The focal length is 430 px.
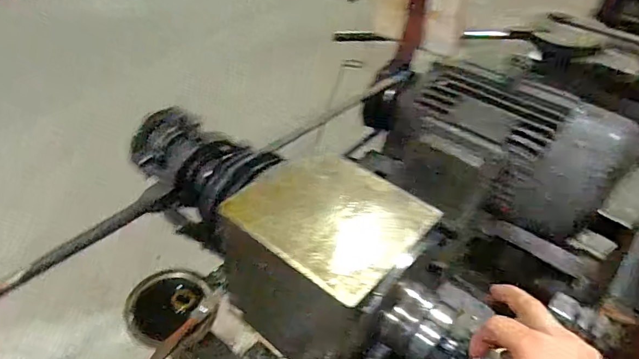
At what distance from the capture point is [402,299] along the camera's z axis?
43.5 centimetres

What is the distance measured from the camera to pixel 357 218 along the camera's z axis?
0.449 meters

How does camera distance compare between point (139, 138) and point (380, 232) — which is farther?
point (139, 138)

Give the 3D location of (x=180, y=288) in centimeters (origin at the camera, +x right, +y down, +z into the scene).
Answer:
(-22.0, 17.2, 65.2)

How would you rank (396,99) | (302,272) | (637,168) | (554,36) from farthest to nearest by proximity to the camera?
(554,36)
(637,168)
(396,99)
(302,272)

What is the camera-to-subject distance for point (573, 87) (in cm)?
124.3

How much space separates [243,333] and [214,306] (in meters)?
0.063

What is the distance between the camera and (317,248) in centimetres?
42.1

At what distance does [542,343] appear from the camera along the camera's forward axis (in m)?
0.288

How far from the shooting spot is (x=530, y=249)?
81.4cm

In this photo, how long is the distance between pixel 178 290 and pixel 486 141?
50.3 cm

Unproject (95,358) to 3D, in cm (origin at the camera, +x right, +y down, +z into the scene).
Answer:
(-71.6, 57.2, 128.0)

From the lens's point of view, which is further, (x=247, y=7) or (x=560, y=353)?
(x=247, y=7)

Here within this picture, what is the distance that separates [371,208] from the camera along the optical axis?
459 millimetres

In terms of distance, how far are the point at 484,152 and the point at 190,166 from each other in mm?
399

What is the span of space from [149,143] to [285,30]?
1.087 metres

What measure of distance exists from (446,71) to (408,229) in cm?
35.9

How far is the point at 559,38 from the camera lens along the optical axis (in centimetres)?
127.5

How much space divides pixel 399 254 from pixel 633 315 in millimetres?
323

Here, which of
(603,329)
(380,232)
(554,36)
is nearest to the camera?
(380,232)

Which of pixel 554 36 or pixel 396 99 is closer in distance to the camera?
pixel 396 99

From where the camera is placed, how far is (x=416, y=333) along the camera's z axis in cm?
41.7

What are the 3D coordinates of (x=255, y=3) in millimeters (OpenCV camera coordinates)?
(-230, -612, 1553)
